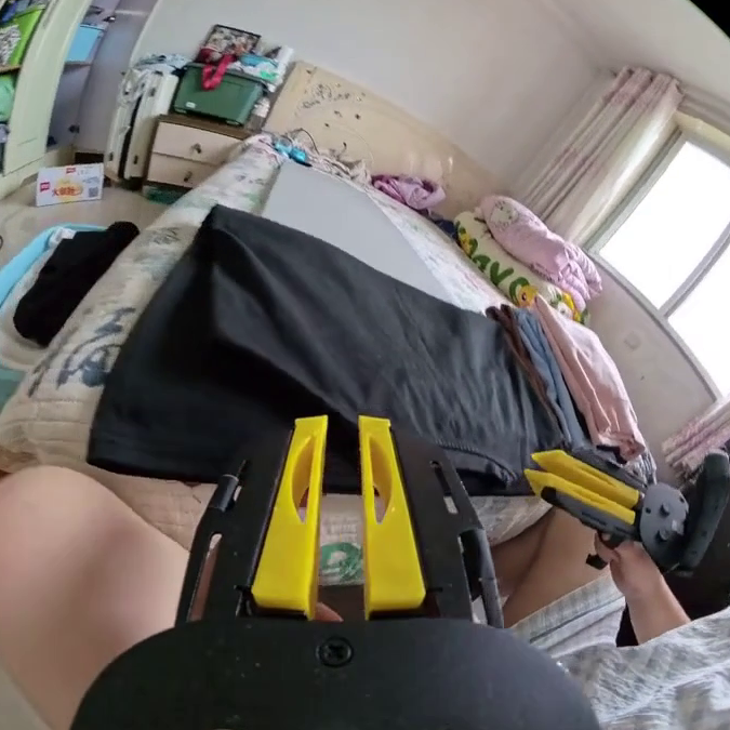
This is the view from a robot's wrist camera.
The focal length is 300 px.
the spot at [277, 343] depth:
0.26 meters
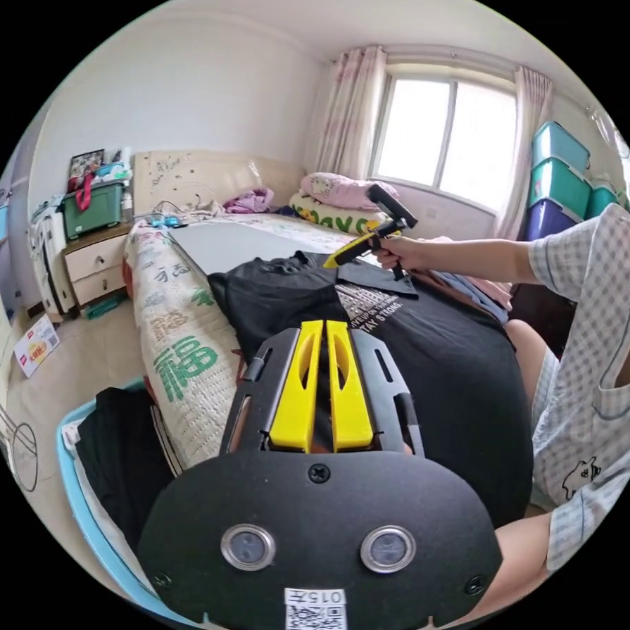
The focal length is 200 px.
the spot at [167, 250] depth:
0.66 meters
